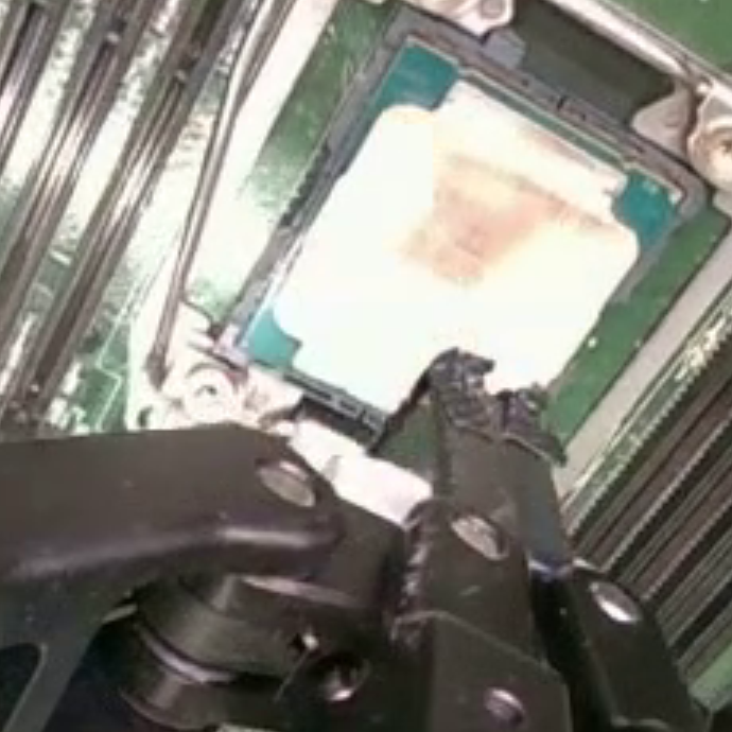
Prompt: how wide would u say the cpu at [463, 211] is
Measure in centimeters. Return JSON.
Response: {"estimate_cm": 4.3}

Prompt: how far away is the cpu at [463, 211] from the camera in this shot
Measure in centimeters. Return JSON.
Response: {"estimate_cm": 17.7}

